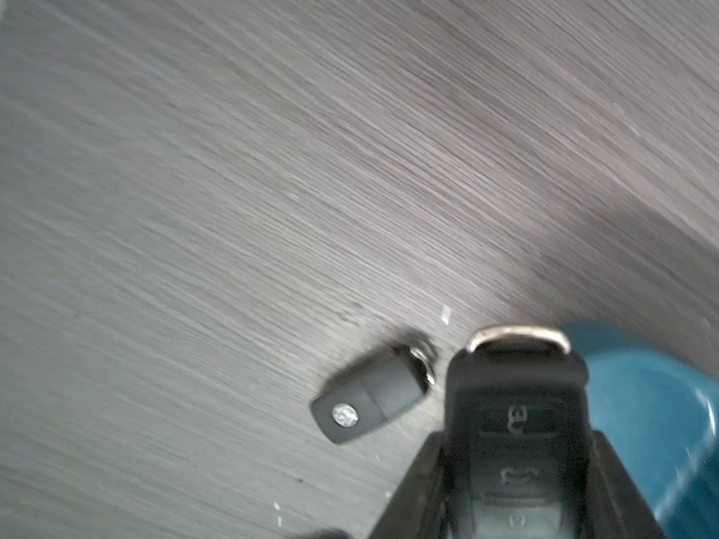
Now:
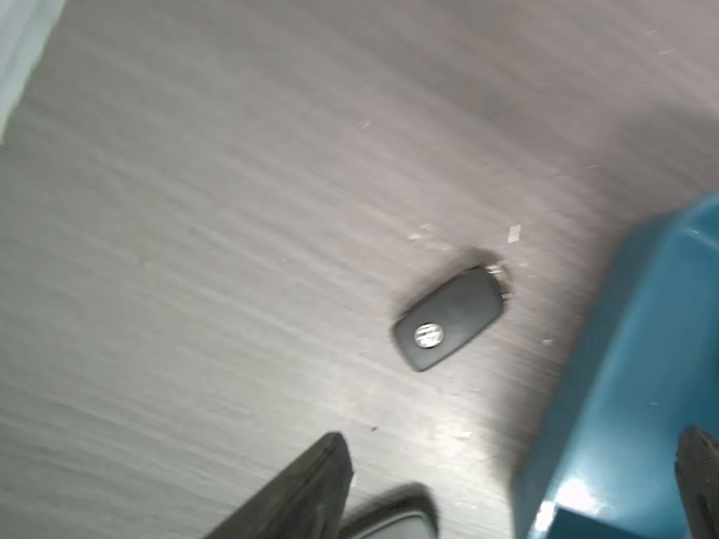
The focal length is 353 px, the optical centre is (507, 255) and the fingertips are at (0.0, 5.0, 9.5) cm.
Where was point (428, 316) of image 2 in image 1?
[347, 397]
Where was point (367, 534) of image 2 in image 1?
out of view
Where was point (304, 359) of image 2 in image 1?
[234, 414]
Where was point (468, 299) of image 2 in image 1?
[389, 383]
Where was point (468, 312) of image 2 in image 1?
[387, 396]
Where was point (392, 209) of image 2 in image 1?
[321, 282]
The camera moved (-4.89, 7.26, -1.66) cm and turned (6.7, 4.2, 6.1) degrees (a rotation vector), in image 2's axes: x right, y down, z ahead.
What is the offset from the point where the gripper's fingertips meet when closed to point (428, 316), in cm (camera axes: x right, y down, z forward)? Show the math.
In image 1: (347, 397)
Lens distortion: small
Corrected for the turn = (347, 397) rotated by (-6.7, -4.2, -6.1) degrees = (324, 474)
Shift in y = 474 - 316 = 158 px
Pixels from centre = 474 - 255 = 219 px
Depth = (focal length * move down - pixels from centre * move ahead) / shift = (353 * 7.26 - 219 * (-1.66)) / 158 = (2562.78 - (-363.54)) / 158 = 2926.32 / 158 = 18.5 cm
Right of the camera ~ -4.2 cm
Down from the camera ~ 3.0 cm
From the fingertips = (right, down, depth) - fingertips = (-4.2, 3.0, 18.5) - (0.0, 5.0, 9.5) = (-4.2, -2.0, 9.0) cm
Between the fingers? no
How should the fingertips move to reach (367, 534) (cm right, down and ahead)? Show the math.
In image 1: out of view, so can't triangulate
Depth ~ 19.8 cm
Right of the camera ~ -7.9 cm
Down from the camera ~ 14.7 cm
From the fingertips = (right, down, depth) - fingertips = (-7.9, 14.7, 19.8) - (0.0, 5.0, 9.5) = (-7.9, 9.7, 10.3) cm
Between the fingers? no
